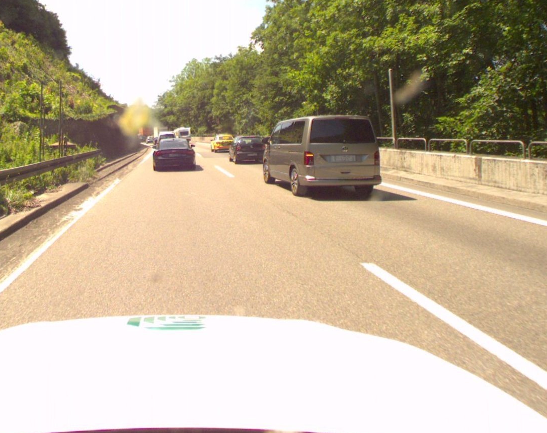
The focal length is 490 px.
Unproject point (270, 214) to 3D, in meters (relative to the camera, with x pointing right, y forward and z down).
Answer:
(-0.14, 9.66, -0.05)

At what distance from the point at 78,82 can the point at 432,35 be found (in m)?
42.7

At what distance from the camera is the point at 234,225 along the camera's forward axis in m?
8.60

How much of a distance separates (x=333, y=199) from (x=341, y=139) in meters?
1.42

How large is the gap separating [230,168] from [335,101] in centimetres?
1368

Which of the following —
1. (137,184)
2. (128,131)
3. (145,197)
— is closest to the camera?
(145,197)

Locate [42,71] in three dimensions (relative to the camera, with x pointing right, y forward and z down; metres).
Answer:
(-19.74, 37.56, -11.93)

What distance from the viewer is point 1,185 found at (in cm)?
903

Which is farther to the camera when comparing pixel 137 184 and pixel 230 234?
pixel 137 184

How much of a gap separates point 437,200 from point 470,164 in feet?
8.88

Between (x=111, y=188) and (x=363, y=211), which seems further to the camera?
(x=111, y=188)

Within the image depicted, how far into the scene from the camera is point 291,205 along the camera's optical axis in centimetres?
1092

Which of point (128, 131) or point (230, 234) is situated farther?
point (128, 131)

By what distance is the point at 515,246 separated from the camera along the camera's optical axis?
7.58 meters

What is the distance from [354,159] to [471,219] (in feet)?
8.60

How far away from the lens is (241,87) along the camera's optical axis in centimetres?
7252

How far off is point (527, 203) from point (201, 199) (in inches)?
259

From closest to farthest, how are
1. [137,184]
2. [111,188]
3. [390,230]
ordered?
[390,230] → [111,188] → [137,184]

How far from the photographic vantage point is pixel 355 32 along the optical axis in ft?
90.8

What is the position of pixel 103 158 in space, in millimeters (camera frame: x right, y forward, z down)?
(-9296, 25400, -3014)

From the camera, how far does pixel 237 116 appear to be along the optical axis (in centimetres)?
7773

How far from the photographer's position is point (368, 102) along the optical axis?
33.7 meters

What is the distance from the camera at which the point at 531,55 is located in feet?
55.8
